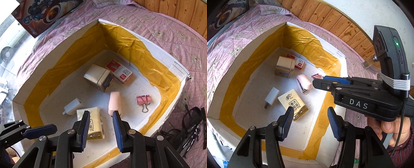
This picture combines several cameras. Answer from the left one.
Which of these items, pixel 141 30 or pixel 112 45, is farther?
pixel 141 30

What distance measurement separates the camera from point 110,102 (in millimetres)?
191

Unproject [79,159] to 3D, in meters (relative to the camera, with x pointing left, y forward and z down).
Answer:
(0.059, 0.183, 0.195)

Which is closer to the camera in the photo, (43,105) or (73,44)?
(73,44)

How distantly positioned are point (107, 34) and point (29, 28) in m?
0.599

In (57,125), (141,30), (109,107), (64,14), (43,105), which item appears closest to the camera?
(109,107)

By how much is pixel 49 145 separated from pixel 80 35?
221 mm

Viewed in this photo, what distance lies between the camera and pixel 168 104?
12.3 centimetres

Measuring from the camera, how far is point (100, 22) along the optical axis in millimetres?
197

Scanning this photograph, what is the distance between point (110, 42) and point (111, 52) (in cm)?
4.5

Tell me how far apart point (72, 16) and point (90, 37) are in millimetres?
401

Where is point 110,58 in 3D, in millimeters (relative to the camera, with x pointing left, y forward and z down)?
(-20, 280, -77)

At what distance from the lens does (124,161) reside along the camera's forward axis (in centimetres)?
16.5

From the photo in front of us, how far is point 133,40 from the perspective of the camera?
0.549ft

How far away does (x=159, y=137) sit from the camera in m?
0.064

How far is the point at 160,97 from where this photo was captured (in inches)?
7.99

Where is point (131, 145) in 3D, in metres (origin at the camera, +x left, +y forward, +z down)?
(-0.024, 0.065, 0.050)

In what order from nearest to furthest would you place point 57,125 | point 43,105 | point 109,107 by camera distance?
point 109,107 < point 57,125 < point 43,105

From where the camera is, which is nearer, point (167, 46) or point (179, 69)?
point (179, 69)

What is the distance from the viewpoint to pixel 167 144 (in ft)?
0.177

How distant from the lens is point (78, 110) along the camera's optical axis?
0.701 feet

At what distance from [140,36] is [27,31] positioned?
2.313 ft

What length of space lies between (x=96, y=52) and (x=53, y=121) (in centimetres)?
24.6
